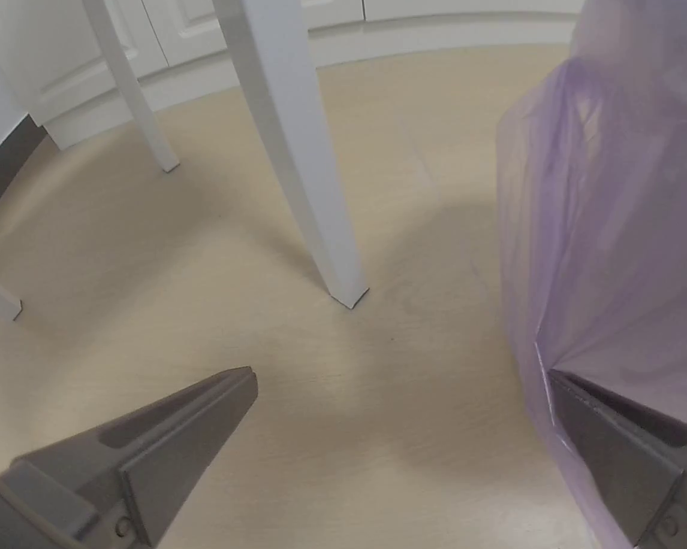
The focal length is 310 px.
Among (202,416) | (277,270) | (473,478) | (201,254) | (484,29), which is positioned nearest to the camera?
(202,416)

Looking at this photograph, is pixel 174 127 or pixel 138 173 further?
pixel 174 127

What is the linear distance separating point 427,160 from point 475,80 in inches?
10.05

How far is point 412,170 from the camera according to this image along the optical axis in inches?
13.66

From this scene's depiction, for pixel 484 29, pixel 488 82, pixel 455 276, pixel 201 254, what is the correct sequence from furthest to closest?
pixel 484 29 → pixel 488 82 → pixel 201 254 → pixel 455 276

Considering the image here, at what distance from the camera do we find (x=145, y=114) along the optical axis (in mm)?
360

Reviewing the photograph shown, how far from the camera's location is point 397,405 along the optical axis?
0.725ft

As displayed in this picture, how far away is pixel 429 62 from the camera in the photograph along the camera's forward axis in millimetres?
509

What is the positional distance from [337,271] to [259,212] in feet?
0.58

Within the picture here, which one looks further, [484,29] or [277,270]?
[484,29]

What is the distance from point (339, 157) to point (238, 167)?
14.4cm

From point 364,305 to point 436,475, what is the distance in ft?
0.47

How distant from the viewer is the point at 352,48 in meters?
0.53

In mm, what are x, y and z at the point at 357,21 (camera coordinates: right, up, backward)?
(11, 480, -473)

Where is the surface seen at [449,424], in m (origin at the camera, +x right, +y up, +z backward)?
(0.072, -0.109, -0.206)

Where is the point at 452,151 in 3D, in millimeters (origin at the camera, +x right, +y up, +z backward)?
(137, 155, -355)

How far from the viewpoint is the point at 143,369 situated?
0.27 meters

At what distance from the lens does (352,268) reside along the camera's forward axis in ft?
0.76

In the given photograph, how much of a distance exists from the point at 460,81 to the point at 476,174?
26.0 centimetres

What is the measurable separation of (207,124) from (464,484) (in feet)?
2.00

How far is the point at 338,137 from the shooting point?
1.339 feet

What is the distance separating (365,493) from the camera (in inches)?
7.61

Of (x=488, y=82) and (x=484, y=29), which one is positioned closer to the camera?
(x=488, y=82)
